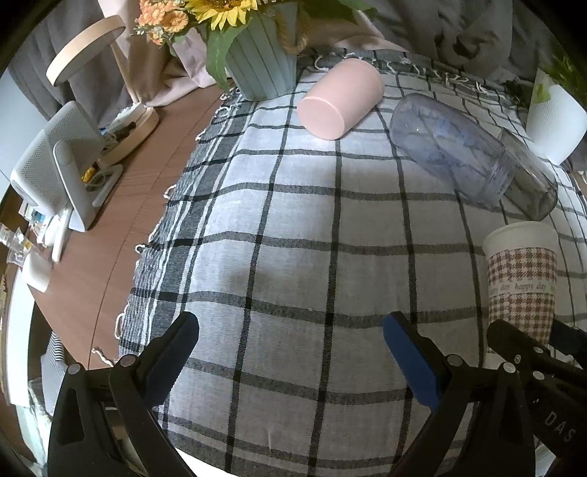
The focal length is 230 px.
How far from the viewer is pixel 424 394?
0.194 ft

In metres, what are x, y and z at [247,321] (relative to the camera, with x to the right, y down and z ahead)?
(-0.031, 0.051, 0.154)

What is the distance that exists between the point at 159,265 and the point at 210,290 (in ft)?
0.22

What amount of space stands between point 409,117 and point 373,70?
0.329ft

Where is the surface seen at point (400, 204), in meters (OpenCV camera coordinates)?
(0.094, -0.039, 0.175)

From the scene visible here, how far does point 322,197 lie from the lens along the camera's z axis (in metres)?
0.19

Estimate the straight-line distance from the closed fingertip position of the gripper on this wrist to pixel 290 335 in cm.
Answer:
2.7

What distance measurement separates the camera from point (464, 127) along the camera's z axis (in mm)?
125

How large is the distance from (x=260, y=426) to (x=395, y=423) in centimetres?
9.1

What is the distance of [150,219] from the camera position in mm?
229

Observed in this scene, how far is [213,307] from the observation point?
162mm

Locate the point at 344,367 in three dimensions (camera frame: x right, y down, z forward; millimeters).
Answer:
(35, 77, 129)

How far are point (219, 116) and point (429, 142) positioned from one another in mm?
300

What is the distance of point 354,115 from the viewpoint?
20.0 cm

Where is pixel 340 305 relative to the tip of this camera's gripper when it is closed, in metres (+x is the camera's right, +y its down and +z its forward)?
(0.034, 0.003, 0.018)

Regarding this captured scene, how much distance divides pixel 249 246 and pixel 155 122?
15.78 inches

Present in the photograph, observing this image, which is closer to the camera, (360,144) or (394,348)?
(394,348)

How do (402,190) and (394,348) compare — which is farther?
(402,190)

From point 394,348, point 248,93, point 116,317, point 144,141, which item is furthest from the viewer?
point 144,141

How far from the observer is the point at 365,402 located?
0.12 meters

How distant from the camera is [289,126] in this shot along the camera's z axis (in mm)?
248

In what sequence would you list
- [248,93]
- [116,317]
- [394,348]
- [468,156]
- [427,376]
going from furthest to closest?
[248,93], [116,317], [468,156], [394,348], [427,376]

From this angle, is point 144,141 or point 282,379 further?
point 144,141

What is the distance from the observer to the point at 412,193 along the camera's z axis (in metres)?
0.18

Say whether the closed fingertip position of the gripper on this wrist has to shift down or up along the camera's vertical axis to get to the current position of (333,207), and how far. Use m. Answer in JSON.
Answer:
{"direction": "up", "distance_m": 0.070}

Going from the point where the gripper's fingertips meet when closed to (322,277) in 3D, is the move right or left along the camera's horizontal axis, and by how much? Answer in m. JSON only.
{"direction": "right", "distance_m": 0.023}

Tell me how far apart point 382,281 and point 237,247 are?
0.12m
